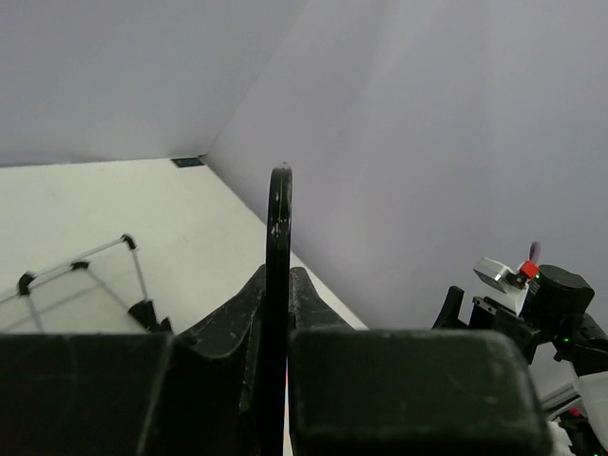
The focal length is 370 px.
Q: Give me the direct distance from the point at x=152, y=429 to the point at x=447, y=143.
a. 867 mm
b. 1461 mm
A: a. 867 mm
Q: Give me the direct distance from the point at x=198, y=121 to the point at x=360, y=103.
a. 605 mm
b. 164 mm
c. 253 mm
d. 391 mm
A: d. 391 mm
Q: Give me the direct distance from the point at x=272, y=39 to the point at x=565, y=388.
a. 1594 mm
b. 1034 mm
A: b. 1034 mm
Q: How far does the camera sit from the point at x=360, y=103?
a. 860 mm
b. 505 mm
A: a. 860 mm
Q: Is the point at x=152, y=429 more distant from the camera than 14 mm?
a. Yes
b. No
A: a. Yes
Q: The point at x=198, y=121 is how far from the camera?
a. 1736 mm
b. 246 mm
c. 472 mm
d. 905 mm
A: d. 905 mm
